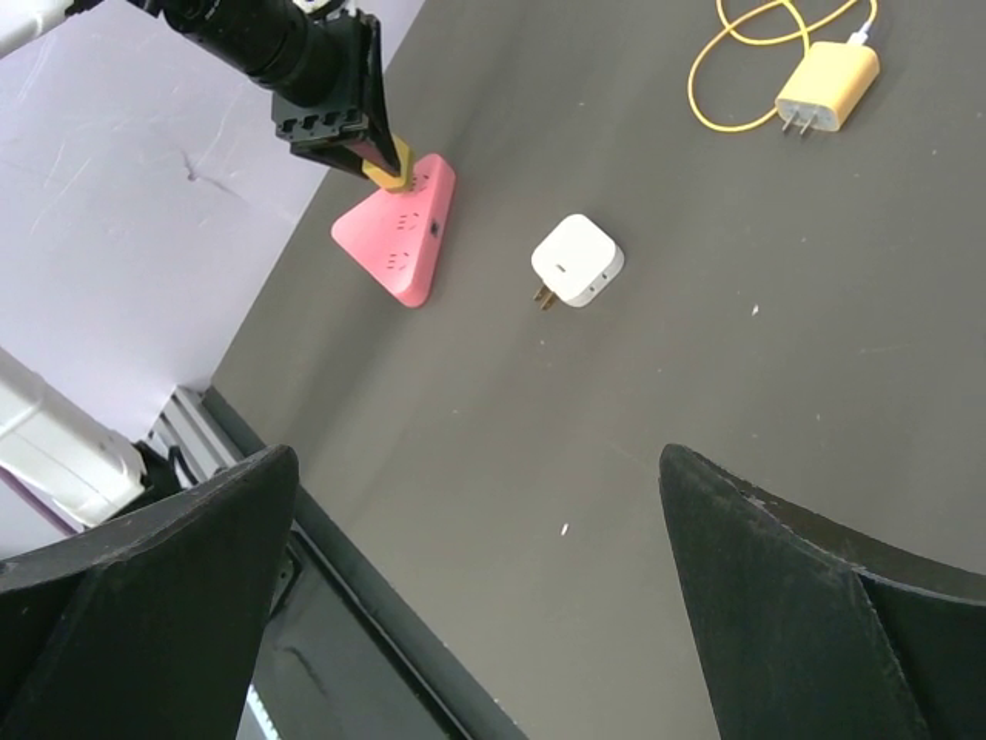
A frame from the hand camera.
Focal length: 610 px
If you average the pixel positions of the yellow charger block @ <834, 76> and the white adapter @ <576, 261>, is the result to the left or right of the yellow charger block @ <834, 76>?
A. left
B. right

A.

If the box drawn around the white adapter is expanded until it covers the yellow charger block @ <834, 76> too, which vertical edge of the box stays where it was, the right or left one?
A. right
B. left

B.

